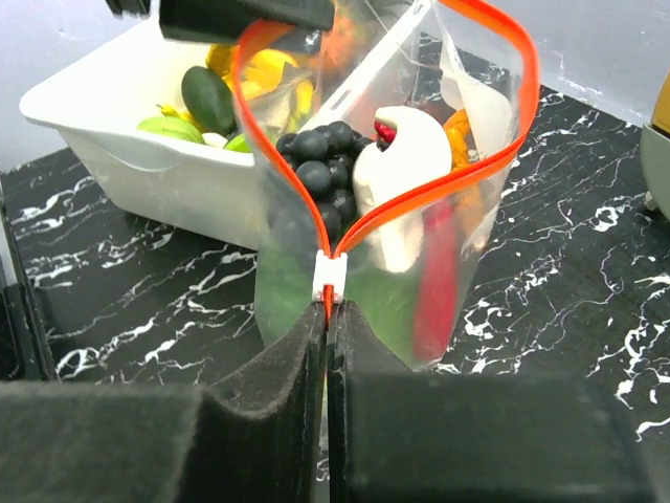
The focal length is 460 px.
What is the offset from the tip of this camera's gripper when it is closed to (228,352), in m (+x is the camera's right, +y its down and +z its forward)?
(-0.091, 0.070, 0.253)

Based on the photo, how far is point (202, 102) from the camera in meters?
0.565

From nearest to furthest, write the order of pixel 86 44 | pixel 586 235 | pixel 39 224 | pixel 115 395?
pixel 115 395
pixel 586 235
pixel 39 224
pixel 86 44

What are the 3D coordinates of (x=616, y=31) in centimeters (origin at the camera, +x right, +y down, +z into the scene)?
(35.8, -28.0, 56.0)

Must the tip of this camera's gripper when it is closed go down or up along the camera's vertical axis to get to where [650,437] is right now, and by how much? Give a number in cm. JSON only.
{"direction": "down", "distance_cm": 11.6}

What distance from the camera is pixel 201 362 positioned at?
398 millimetres

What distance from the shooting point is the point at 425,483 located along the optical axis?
0.094 ft

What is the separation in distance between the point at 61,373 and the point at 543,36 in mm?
733

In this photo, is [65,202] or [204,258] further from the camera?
[65,202]

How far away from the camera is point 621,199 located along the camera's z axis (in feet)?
1.569

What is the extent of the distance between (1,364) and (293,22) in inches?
15.92

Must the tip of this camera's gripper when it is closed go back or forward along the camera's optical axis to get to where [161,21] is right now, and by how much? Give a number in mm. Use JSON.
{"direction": "forward", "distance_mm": 67}

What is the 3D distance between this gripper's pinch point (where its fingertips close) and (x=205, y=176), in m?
0.268

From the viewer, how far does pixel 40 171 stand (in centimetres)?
62.8

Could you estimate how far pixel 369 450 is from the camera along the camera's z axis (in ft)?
0.103

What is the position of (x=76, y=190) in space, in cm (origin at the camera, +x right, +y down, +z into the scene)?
(-32.8, -7.8, 58.9)

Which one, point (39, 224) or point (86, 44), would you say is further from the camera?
point (86, 44)

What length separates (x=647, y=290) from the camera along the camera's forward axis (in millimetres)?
398

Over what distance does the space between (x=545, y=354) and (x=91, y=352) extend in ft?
1.310

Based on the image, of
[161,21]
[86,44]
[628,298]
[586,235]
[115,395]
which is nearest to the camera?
[115,395]

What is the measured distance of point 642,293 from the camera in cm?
39.6

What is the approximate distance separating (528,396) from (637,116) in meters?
0.689

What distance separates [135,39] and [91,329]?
337mm

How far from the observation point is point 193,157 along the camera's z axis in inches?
14.15

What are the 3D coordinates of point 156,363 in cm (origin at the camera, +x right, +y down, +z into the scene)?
(-15.6, 9.8, 40.3)

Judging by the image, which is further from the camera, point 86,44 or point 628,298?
point 86,44
